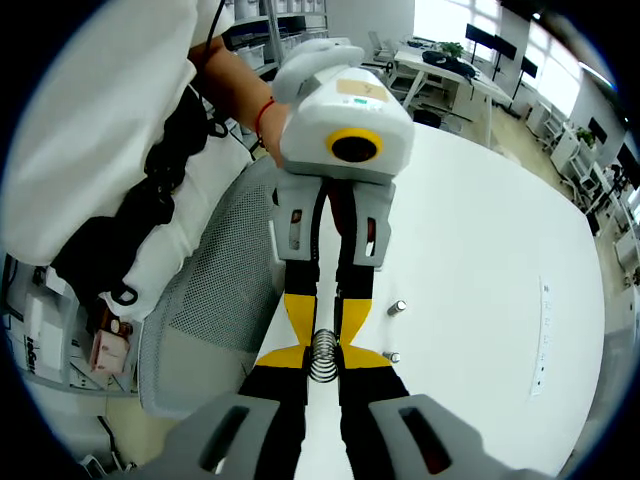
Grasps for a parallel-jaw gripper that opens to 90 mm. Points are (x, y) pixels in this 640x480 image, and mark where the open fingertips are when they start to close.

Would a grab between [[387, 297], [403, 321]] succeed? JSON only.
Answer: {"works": true}

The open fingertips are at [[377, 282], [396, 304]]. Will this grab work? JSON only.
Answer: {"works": false, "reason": "finger_hits_object"}

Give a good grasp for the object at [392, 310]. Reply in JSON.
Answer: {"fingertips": [[389, 300], [402, 318]]}

